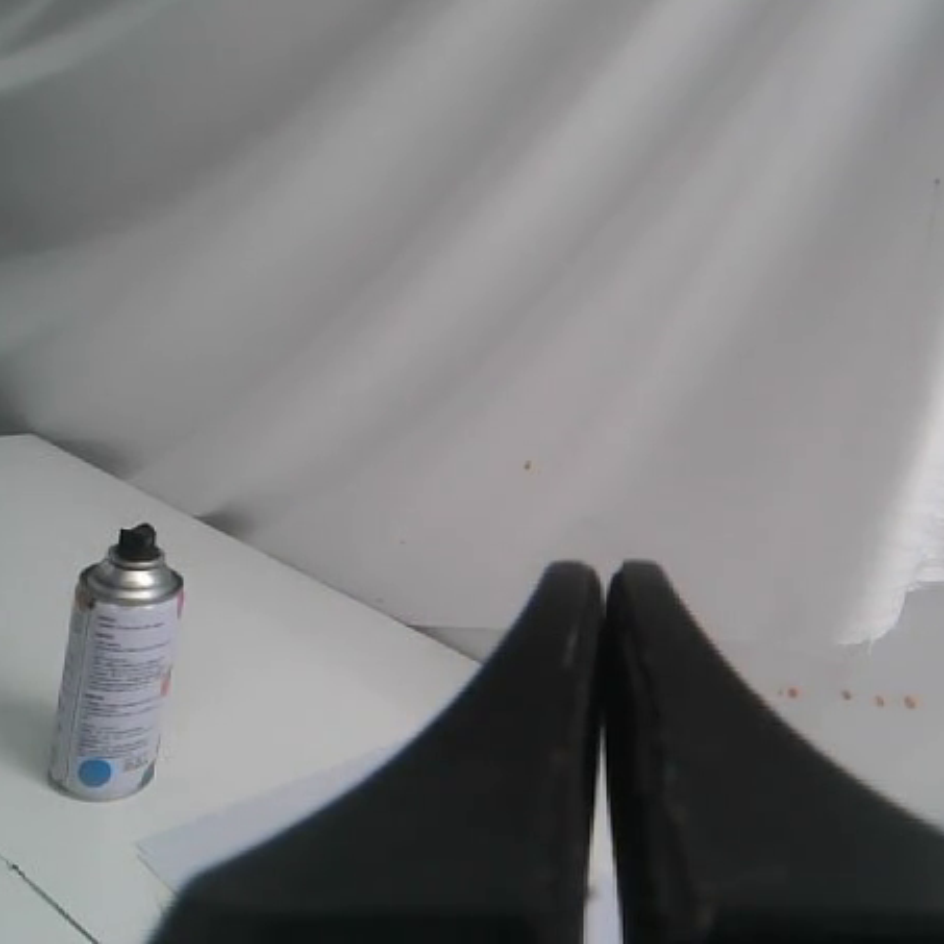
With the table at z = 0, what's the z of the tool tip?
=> ~36.2 cm
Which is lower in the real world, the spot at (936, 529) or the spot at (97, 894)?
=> The spot at (97, 894)
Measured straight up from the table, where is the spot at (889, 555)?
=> ~23.9 cm
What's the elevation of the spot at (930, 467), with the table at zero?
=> ~29.9 cm
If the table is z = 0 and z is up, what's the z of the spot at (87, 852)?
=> ~0.0 cm
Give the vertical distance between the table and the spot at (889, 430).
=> ~31.0 cm
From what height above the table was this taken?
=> ~41.8 cm
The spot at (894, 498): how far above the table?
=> ~27.3 cm
